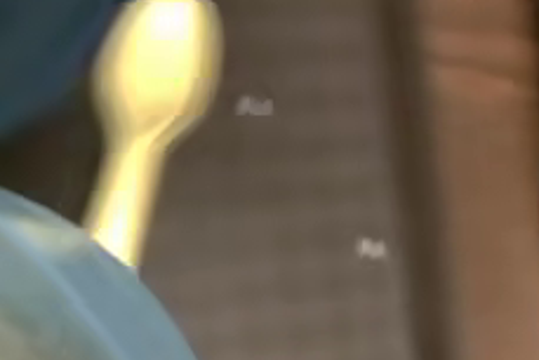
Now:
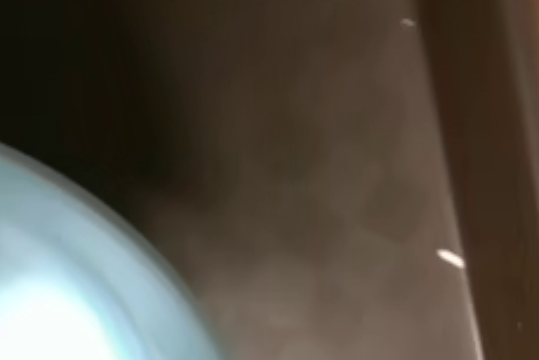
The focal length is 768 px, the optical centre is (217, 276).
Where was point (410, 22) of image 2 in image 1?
[393, 277]
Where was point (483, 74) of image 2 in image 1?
[426, 306]
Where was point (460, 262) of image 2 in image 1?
out of view
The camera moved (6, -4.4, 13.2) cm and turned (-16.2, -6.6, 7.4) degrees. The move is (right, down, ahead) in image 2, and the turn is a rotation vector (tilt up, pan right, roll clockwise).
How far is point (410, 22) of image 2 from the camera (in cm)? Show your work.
Same point in image 1: (393, 277)
Lens distortion: small
Corrected for the turn = (393, 277) rotated by (16.2, 6.6, -7.4) degrees = (484, 19)
Shift in x = 484 - 410 = 74 px
Pixels from centre = 484 - 217 = 267 px
Depth = (focal length * move right - pixels from centre * move ahead) / shift = (768 * 6 - 267 * 13.2) / 74 = (4608 - 3524.4) / 74 = 1083.6 / 74 = 14.6 cm
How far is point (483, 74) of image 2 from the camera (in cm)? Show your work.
Same point in image 1: (426, 306)
Lens distortion: small
Corrected for the turn = (426, 306) rotated by (16.2, 6.6, -7.4) degrees = (522, 46)
Shift in x = 522 - 483 = 39 px
Pixels from centre = 522 - 217 = 305 px
Depth = (focal length * move right - pixels from centre * move ahead) / shift = (768 * 6 - 305 * 13.2) / 39 = (4608 - 4026) / 39 = 582 / 39 = 14.9 cm
